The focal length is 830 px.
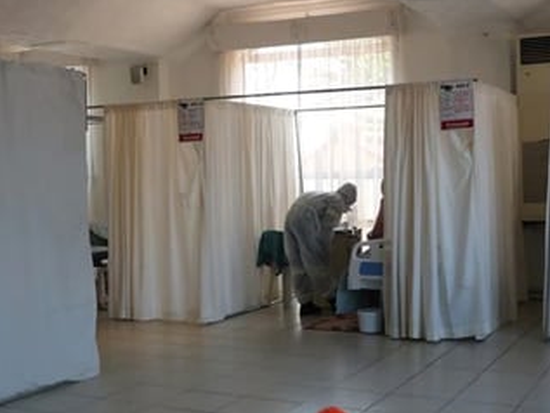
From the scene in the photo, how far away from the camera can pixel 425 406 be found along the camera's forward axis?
5.00 m

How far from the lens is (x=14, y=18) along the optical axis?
8.96 m

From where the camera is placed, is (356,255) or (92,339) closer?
(92,339)

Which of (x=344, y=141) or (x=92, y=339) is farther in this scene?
(x=344, y=141)

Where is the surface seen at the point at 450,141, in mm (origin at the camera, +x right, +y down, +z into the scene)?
(1420, -527, 6697)

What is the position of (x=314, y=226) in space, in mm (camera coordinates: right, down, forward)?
(390, 193, 8082)

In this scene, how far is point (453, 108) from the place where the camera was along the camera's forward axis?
6621mm

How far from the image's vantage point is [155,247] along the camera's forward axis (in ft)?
26.4

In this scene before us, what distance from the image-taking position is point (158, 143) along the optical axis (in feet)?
26.4

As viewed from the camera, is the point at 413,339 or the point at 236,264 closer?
the point at 413,339

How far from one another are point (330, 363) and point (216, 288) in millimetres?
2044

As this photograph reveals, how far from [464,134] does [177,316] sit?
3.26 metres

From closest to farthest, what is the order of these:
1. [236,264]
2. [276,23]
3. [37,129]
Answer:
[37,129]
[236,264]
[276,23]

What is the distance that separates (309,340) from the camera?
7046 millimetres

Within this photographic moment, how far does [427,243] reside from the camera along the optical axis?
6700mm

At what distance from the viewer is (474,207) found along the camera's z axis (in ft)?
21.8

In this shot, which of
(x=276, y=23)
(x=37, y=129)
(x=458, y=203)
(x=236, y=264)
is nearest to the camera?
(x=37, y=129)

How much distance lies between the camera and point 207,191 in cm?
783

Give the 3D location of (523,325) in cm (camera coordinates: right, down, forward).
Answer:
(220, 105, 733)

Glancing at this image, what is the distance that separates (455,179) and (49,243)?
3188 millimetres

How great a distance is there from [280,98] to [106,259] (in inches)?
113

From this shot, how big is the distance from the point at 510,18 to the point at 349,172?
2.45 metres

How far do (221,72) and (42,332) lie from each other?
18.2 ft
